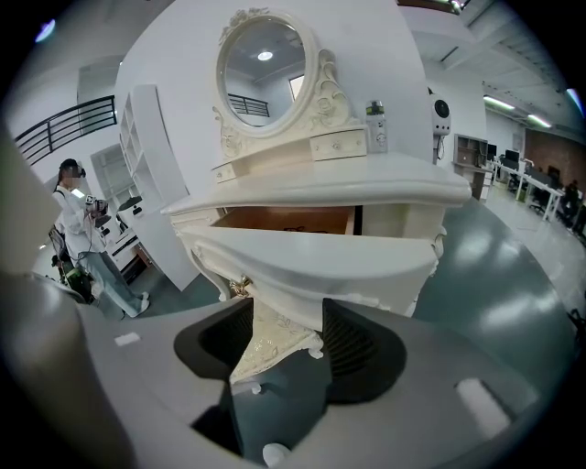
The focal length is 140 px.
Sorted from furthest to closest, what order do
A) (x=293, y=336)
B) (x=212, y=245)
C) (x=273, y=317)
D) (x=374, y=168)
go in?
(x=273, y=317) → (x=293, y=336) → (x=374, y=168) → (x=212, y=245)

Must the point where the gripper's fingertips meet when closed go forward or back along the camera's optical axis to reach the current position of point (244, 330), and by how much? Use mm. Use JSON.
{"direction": "back", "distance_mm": 31}

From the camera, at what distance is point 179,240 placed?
1.047 meters

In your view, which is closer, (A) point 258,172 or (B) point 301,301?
(B) point 301,301

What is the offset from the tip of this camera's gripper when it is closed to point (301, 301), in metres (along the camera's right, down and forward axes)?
(0.016, 0.011, 0.009)

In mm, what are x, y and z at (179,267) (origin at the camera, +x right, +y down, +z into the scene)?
(-1033, 333, 1056)

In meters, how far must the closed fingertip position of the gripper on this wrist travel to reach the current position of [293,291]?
0.010

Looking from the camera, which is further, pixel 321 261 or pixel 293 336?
pixel 293 336

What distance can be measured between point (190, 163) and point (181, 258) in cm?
84.4

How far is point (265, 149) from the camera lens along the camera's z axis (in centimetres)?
48.0

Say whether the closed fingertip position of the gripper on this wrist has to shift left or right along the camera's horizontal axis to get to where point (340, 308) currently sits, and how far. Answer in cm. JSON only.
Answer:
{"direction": "right", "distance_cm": 3.6}

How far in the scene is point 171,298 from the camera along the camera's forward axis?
0.994 metres

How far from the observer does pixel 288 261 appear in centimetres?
10.5

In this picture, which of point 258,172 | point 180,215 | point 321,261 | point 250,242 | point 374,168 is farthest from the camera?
point 258,172

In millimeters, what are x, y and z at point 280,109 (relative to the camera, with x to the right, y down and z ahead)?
(-45, -523, 477)

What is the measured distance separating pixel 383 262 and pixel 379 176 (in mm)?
128

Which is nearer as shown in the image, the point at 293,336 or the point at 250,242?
the point at 250,242

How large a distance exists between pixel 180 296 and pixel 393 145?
5.811ft

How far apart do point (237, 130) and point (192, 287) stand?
1.323 meters

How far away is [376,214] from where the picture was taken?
0.200 meters

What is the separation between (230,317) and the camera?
0.064 metres

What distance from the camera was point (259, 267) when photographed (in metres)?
0.117

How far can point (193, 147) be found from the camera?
769 millimetres

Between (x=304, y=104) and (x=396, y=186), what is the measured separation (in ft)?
1.675

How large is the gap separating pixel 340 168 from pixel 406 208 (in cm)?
14.8

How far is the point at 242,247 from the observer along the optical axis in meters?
0.127

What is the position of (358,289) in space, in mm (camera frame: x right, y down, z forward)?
(48, 42, 88)
